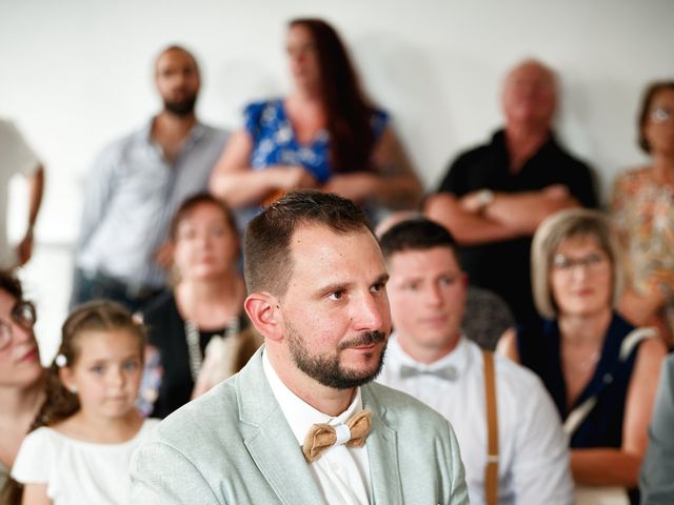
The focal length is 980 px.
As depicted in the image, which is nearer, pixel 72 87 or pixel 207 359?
pixel 207 359

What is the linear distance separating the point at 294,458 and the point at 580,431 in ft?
5.51

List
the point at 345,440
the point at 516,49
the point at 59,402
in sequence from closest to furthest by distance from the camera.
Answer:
1. the point at 345,440
2. the point at 59,402
3. the point at 516,49

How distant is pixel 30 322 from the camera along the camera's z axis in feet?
8.25

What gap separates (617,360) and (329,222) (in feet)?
5.73

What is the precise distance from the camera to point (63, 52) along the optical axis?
5.39 metres

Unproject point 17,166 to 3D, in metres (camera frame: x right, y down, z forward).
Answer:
(-1.41, -0.38, 4.32)

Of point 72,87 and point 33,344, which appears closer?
point 33,344

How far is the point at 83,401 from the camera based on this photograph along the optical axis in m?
2.42

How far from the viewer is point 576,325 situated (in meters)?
3.25

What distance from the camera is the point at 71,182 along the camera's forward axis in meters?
5.31

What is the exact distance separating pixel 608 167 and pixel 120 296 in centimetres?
237

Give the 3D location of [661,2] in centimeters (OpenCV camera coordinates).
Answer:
(154, -118, 463)

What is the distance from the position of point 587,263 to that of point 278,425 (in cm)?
182

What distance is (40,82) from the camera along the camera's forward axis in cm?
538

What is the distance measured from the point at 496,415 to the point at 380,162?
227 centimetres

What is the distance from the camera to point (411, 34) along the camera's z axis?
16.1 feet

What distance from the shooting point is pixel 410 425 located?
72.2 inches

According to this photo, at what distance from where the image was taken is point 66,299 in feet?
16.2

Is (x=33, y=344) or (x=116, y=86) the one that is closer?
(x=33, y=344)

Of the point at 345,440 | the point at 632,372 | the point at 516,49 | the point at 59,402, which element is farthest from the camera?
the point at 516,49

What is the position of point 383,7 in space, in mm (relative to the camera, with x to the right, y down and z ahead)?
(235, -1230, 4918)

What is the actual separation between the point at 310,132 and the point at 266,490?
3042 millimetres
